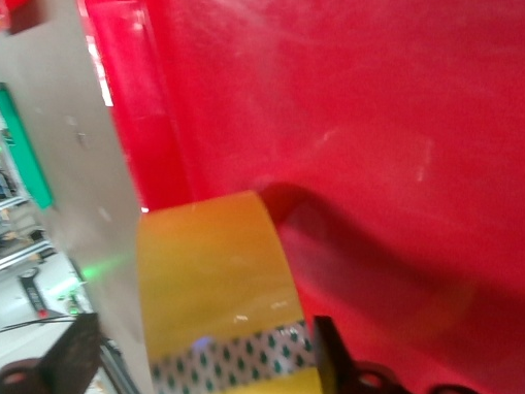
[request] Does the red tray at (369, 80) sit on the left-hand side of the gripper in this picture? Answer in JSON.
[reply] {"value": false}
